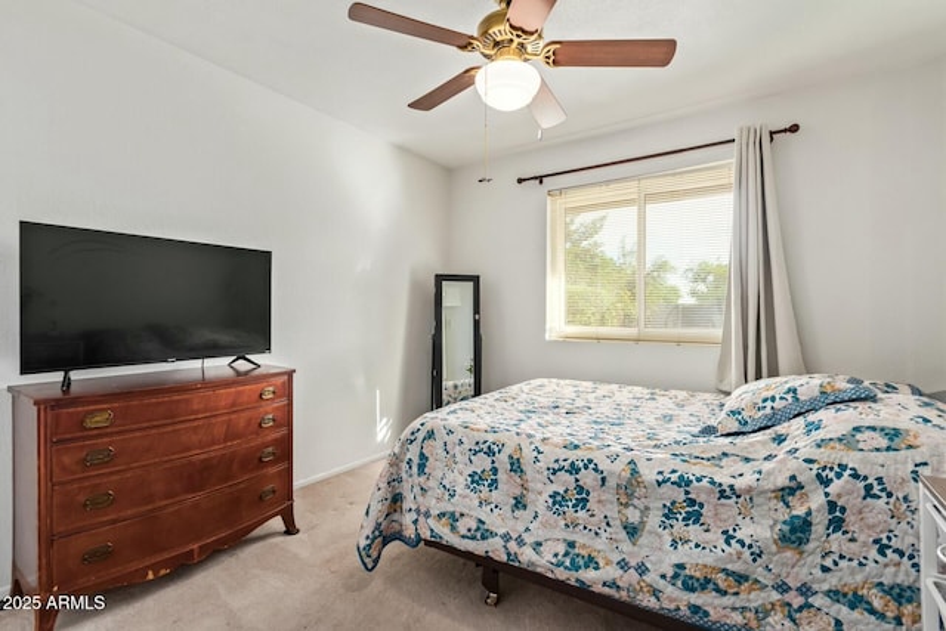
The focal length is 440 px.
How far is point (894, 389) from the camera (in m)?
2.023
